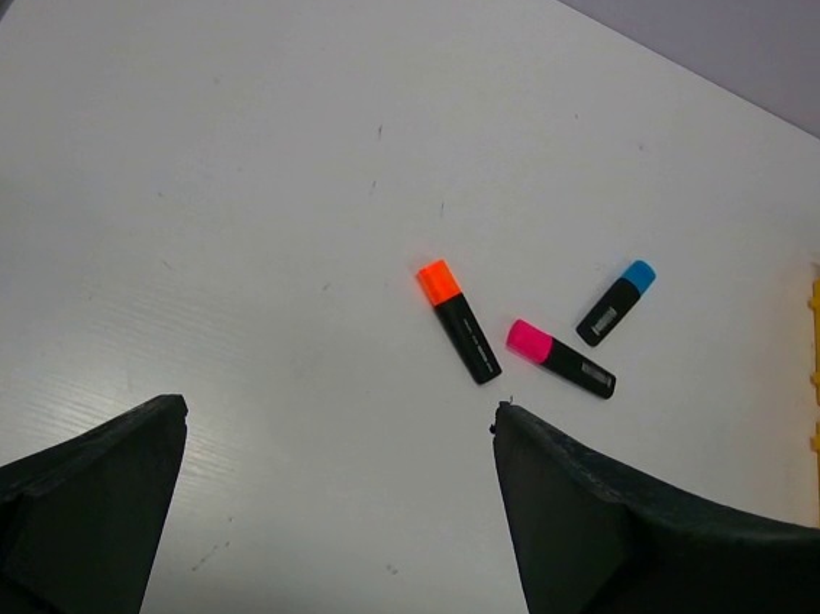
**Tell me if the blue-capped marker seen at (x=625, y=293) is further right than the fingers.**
yes

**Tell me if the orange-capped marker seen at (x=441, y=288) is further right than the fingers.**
yes

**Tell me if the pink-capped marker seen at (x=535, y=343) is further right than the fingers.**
yes

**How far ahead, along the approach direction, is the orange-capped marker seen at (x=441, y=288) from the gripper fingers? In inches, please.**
Around 9.5 in forward.

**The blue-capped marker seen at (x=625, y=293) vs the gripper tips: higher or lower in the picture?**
In the picture, the blue-capped marker seen at (x=625, y=293) appears higher than the gripper tips.

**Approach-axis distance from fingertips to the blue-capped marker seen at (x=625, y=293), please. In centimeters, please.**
Something like 28.4 cm.

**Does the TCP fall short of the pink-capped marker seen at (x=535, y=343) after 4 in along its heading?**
yes

